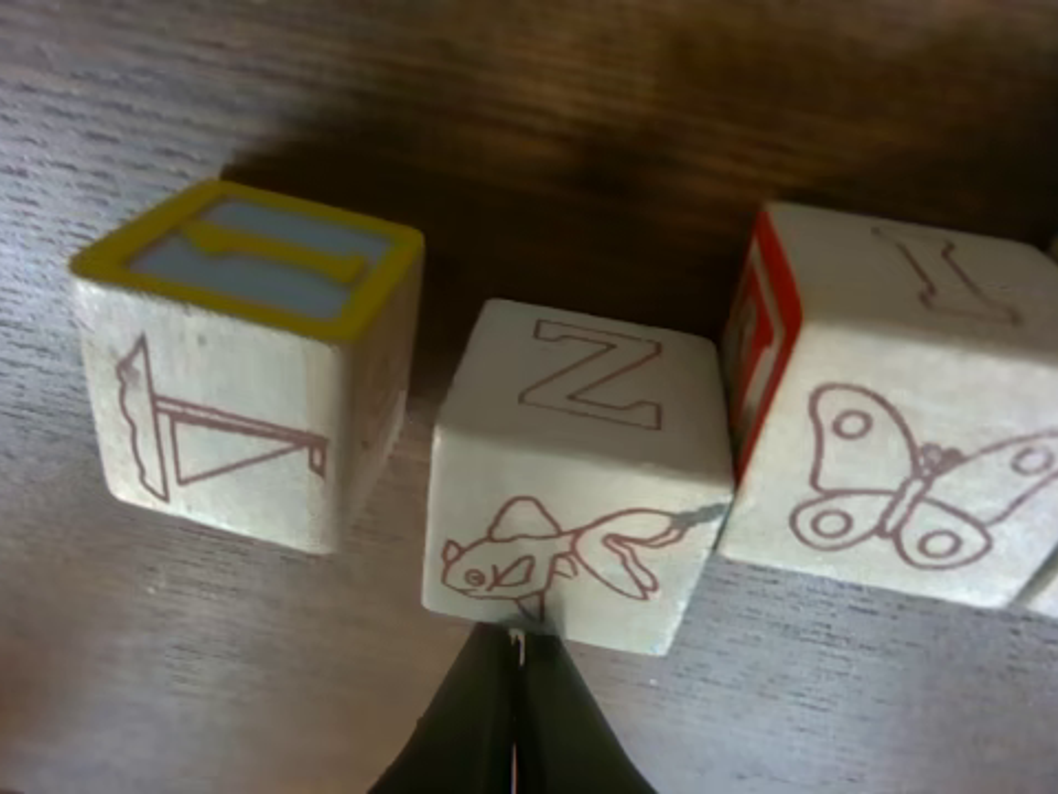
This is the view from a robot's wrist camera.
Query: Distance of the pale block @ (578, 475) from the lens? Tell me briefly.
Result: About 7.1 centimeters.
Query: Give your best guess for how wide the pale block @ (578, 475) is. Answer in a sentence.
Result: It measures about 3.0 centimeters.
